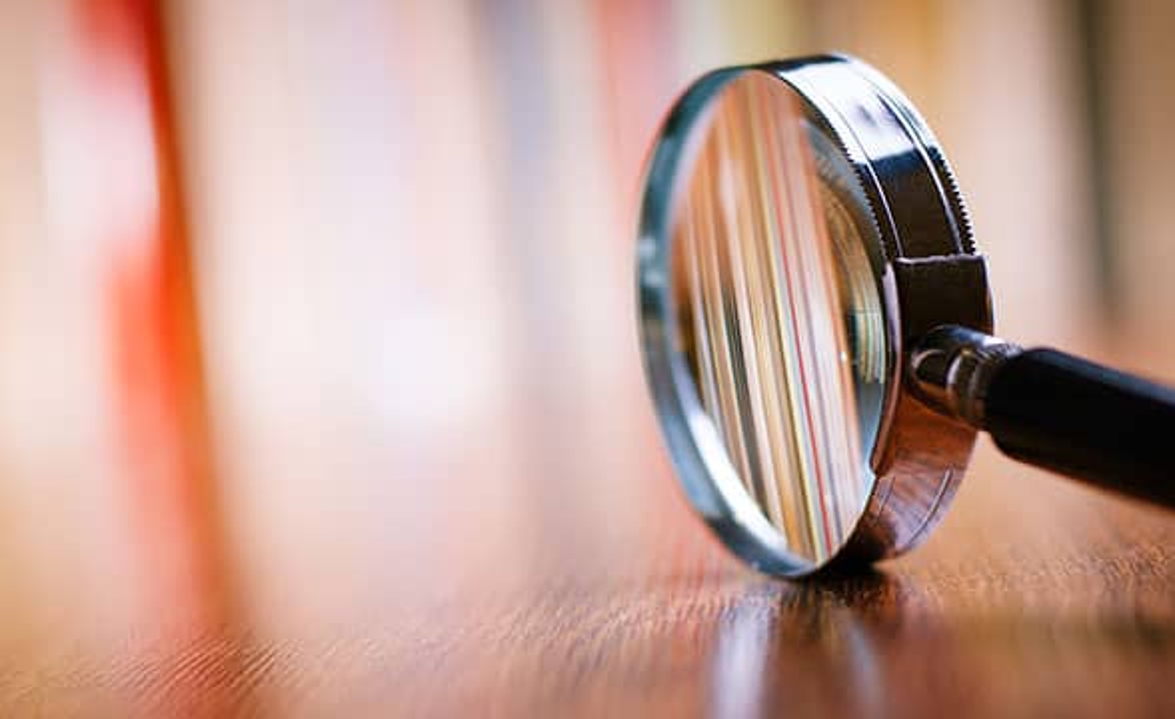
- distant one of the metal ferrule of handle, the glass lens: the glass lens
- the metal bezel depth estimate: 33.4cm
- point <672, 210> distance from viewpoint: 41.6cm
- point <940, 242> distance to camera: 34.0cm
